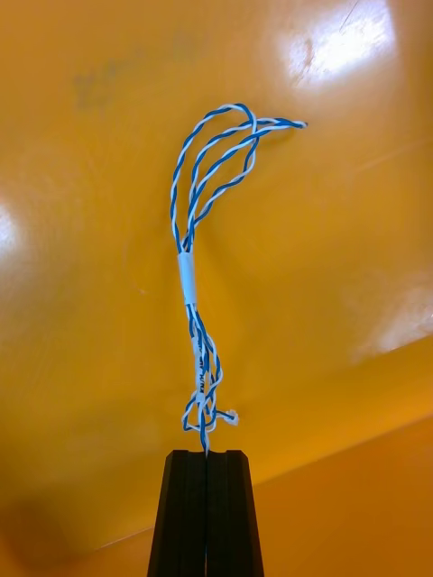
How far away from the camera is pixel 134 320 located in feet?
0.523

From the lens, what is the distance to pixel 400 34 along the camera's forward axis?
5.17 inches

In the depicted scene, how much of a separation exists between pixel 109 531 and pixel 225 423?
0.312 feet

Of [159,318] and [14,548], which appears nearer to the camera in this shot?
[159,318]

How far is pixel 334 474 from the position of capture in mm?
183

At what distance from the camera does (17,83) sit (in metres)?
0.130

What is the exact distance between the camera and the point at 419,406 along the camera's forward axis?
0.181 meters

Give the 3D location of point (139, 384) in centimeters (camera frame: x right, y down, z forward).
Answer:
(-3.3, 4.6, 16.9)

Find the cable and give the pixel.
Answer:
(187, 277)

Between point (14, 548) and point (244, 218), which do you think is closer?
point (244, 218)

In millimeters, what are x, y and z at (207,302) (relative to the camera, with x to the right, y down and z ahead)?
(0, 6, 159)

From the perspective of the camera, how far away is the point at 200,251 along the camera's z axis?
152 mm

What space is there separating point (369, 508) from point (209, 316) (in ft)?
0.376

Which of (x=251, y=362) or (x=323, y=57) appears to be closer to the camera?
(x=323, y=57)

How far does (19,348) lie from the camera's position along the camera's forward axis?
6.35 inches

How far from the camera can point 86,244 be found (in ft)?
0.487

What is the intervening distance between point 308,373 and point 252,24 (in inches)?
5.82

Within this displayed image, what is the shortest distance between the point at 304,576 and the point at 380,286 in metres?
0.129
